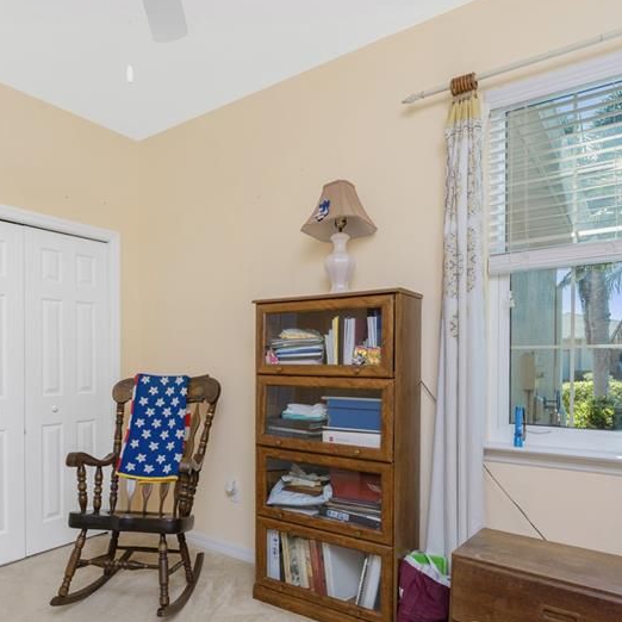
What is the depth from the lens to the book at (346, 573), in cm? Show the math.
Edge pixels: (343, 547), (344, 601)
Real size across the line of sight ≈ 25.1 cm
Size in pixels = sqrt((344 - 343)^2 + (601 - 547)^2) = 54 px
Focal length ≈ 510 px
Depth = focal length * real size / size in pixels = 510 * 25.1 / 54 = 237.1 cm
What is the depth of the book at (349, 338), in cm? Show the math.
Edge pixels: (350, 317), (347, 365)
Real size across the line of sight ≈ 22.4 cm
Size in pixels = sqrt((350 - 347)^2 + (365 - 317)^2) = 48 px
Depth = focal length * real size / size in pixels = 510 * 22.4 / 48 = 238.0 cm
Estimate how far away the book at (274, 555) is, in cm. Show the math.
Edge pixels: (274, 530), (273, 579)
Real size across the line of sight ≈ 25.1 cm
Size in pixels = sqrt((274 - 273)^2 + (579 - 530)^2) = 49 px
Depth = focal length * real size / size in pixels = 510 * 25.1 / 49 = 261.2 cm
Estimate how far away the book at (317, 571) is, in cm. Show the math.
Edge pixels: (316, 540), (321, 596)
Real size across the line of sight ≈ 27.1 cm
Size in pixels = sqrt((321 - 316)^2 + (596 - 540)^2) = 56 px
Depth = focal length * real size / size in pixels = 510 * 27.1 / 56 = 246.8 cm
